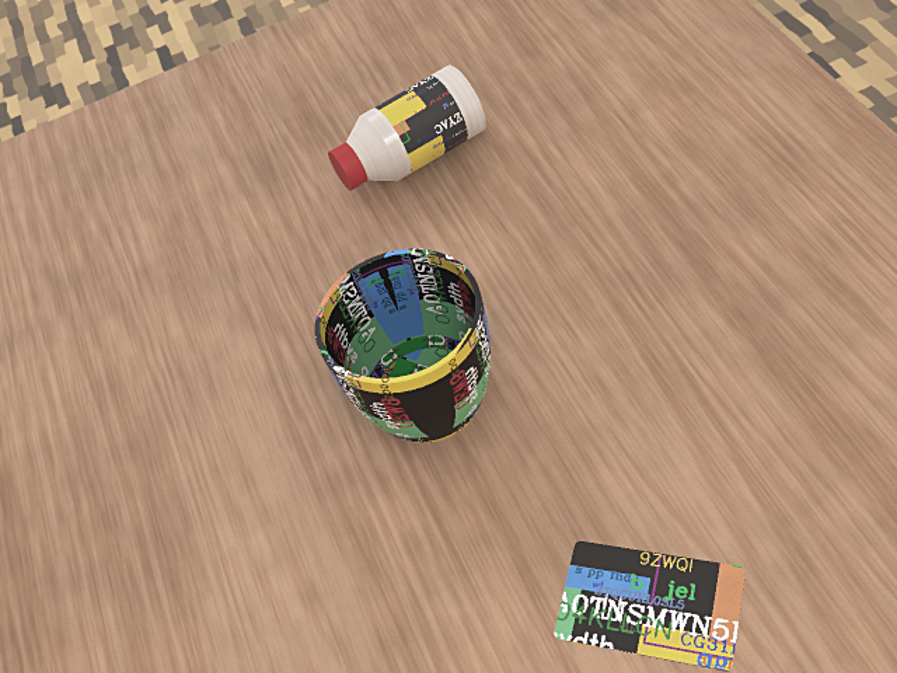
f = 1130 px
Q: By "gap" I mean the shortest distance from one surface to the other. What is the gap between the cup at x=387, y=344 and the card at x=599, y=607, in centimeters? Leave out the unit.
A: 9
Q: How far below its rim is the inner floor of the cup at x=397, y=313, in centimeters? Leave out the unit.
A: 7
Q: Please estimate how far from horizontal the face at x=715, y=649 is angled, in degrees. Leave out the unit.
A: 0
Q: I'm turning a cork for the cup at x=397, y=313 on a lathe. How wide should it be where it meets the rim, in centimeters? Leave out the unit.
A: 8
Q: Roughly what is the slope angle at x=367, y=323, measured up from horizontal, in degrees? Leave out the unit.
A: 82
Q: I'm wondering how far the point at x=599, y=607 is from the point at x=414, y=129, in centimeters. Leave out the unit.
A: 34
